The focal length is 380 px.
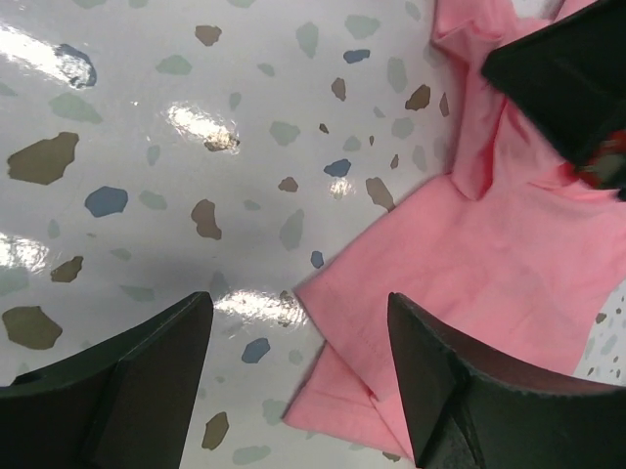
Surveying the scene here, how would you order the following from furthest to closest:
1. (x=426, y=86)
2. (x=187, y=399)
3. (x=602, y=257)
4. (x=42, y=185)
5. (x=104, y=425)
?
(x=602, y=257) → (x=426, y=86) → (x=42, y=185) → (x=187, y=399) → (x=104, y=425)

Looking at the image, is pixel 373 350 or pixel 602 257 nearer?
pixel 373 350

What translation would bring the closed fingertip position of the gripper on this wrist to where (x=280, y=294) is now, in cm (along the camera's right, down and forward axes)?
(-1.2, 0.5, 4.9)

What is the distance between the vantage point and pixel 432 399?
9.3 cm

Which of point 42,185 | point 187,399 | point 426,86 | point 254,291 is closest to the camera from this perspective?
point 187,399

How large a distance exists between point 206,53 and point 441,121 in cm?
13.8

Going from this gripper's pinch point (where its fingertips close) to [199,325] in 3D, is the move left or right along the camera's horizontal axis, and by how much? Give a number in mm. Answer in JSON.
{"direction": "left", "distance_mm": 33}

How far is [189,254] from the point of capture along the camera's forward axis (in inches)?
6.81

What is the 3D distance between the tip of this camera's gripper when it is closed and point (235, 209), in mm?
58

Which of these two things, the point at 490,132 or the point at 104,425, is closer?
the point at 104,425

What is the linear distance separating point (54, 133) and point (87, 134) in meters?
0.011

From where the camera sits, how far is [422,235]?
0.759 ft

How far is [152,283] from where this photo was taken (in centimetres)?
16.8

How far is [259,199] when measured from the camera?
0.603ft

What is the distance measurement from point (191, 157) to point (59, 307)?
8.1 centimetres

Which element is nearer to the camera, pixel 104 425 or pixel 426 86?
pixel 104 425

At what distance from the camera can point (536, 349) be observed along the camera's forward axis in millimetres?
298

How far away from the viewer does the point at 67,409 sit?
0.062 metres

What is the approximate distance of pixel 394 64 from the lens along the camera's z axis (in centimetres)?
20.5

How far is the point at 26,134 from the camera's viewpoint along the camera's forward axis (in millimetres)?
139

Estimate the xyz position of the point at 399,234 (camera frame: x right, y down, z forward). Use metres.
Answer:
(0.047, -0.002, 0.223)

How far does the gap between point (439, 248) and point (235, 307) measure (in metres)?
0.131

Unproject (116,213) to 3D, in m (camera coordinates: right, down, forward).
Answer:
(-0.084, -0.010, 0.157)

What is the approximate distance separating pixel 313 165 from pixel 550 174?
0.548ft

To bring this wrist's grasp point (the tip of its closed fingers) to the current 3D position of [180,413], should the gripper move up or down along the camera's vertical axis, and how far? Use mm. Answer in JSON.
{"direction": "down", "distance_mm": 28}

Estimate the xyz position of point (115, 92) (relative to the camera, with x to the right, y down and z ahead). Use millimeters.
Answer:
(-80, -57, 149)

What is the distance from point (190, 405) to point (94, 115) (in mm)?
114
